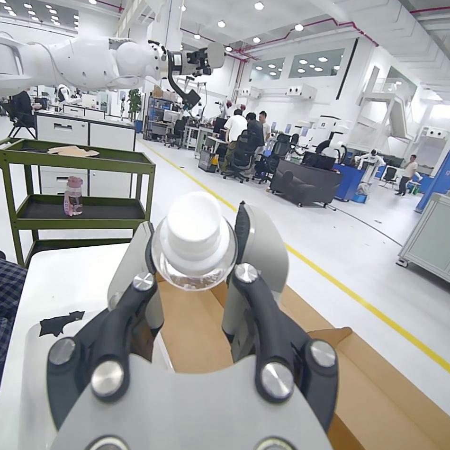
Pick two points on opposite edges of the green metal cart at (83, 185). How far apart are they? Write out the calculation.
True size ≈ 66.3 cm
Opposite edges: (7, 204), (154, 169)
Size in the image = √((154 − 7)² + (204 − 169)²) = 151 px
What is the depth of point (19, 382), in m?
0.353
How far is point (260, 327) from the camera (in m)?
0.072
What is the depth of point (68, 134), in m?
1.646
